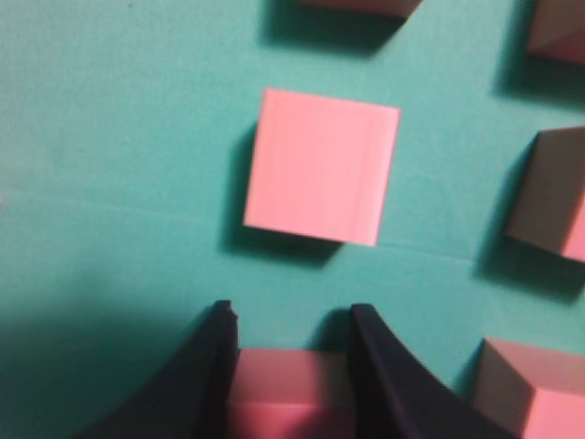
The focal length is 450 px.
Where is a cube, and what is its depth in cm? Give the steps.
Position in the image: (324, 150)
Opposite edges: (309, 236), (332, 98)
Size in pixels = sqrt((332 - 309)**2 + (236 - 98)**2) = 140 px
Actual size ~ 3.1 cm
Depth = focal length * actual size / size in pixels = 450 * 3.1 / 140 = 10.0 cm
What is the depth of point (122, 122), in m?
0.128
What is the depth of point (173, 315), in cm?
13.3
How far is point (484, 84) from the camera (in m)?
0.124
